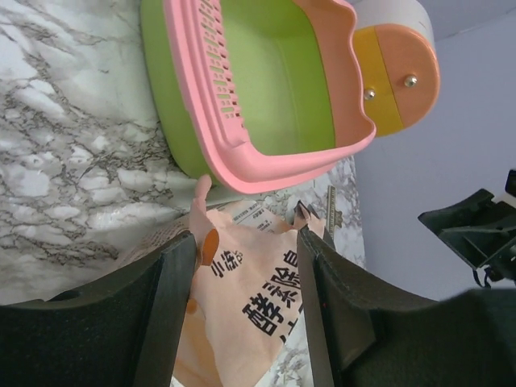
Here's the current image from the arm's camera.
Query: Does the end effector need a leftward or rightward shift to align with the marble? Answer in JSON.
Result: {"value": "left"}
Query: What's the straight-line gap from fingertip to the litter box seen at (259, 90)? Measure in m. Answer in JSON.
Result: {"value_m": 0.422}
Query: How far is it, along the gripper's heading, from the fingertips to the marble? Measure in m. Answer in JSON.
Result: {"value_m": 0.115}
